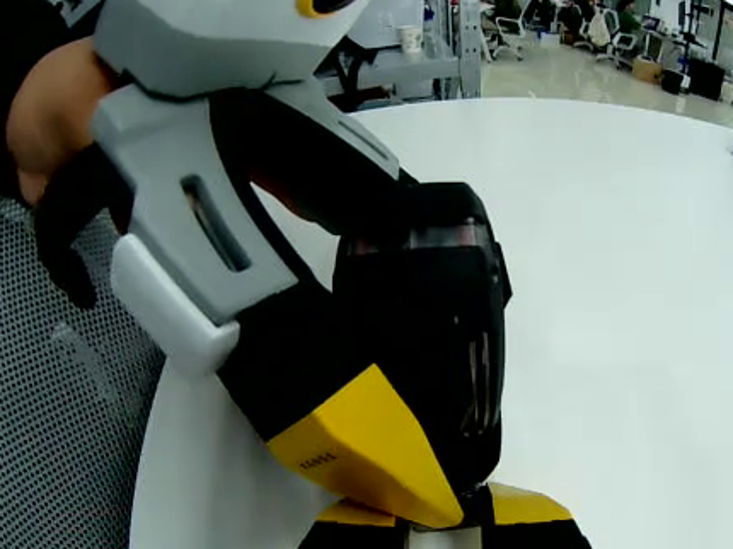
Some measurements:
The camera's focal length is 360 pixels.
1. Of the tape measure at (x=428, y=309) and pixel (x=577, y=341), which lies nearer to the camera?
the tape measure at (x=428, y=309)
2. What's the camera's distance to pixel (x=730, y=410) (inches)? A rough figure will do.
4 inches
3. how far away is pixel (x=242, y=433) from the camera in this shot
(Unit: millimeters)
150 millimeters
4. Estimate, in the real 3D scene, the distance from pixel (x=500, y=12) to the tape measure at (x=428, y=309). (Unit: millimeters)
4441 millimeters
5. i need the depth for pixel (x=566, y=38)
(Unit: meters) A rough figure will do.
3.61 meters
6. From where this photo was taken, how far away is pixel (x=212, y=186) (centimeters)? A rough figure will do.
7 centimeters
